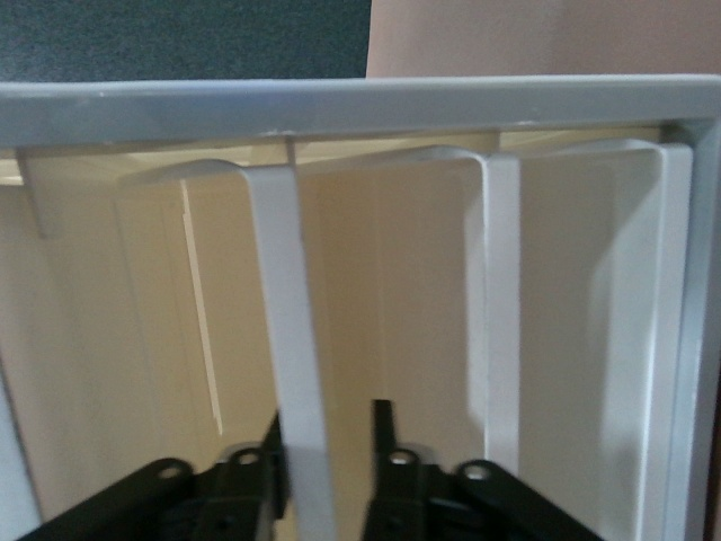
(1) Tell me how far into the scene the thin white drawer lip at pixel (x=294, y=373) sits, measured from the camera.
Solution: 0.119 m
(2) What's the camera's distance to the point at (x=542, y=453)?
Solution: 0.229 m
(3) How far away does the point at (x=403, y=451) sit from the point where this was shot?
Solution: 0.121 m
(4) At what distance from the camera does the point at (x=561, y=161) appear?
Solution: 0.186 m
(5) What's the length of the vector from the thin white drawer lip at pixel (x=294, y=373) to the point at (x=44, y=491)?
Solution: 0.072 m
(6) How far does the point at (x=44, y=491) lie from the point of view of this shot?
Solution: 0.114 m
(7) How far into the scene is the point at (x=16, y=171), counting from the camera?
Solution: 0.112 m
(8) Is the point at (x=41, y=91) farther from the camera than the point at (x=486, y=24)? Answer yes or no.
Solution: no
